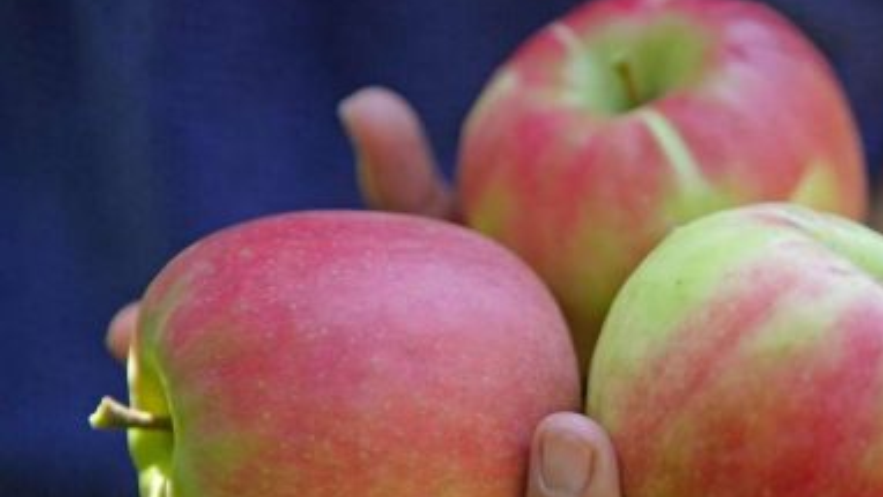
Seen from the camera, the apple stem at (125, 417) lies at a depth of 18 in.
